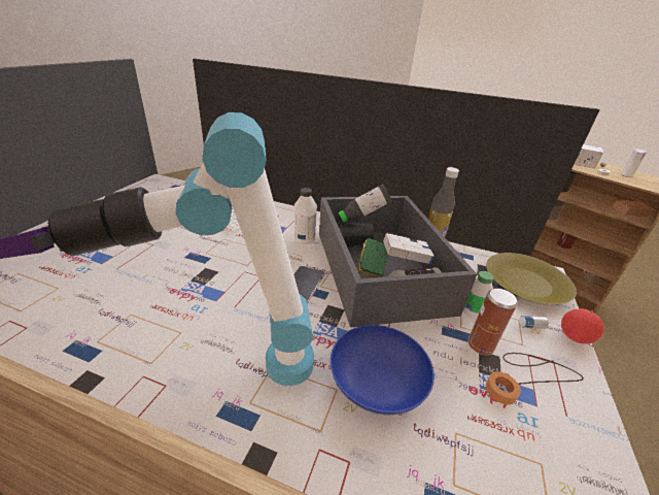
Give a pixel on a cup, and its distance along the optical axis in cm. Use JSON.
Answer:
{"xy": [355, 232], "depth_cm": 92.7}

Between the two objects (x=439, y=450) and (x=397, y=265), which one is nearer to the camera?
(x=439, y=450)

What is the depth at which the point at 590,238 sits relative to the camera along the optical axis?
1.87 meters

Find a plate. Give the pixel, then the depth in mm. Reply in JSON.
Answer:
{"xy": [531, 278], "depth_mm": 907}

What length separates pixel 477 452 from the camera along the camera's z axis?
0.52 m

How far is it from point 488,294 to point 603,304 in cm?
216.5

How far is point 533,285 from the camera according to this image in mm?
884

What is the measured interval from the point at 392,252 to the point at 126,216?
0.53 m

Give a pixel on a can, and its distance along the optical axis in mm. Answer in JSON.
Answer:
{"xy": [492, 321], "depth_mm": 634}

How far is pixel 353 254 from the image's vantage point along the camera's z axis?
3.106 feet

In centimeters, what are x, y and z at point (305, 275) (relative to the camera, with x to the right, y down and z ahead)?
(-6.0, 7.0, 84.3)

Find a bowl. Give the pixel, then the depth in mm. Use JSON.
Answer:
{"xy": [381, 369], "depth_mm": 633}

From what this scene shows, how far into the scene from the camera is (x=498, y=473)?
500 millimetres

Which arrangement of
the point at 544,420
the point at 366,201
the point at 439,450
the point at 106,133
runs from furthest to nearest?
the point at 106,133
the point at 366,201
the point at 544,420
the point at 439,450

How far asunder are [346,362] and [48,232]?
485mm

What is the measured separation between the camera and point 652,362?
182.3 cm

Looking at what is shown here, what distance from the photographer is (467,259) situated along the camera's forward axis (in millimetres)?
971

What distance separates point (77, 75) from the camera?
965 millimetres

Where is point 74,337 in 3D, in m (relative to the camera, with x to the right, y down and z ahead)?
(-0.484, 0.171, 0.649)

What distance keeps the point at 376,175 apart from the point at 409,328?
778mm

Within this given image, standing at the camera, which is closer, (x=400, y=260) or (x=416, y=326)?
(x=416, y=326)
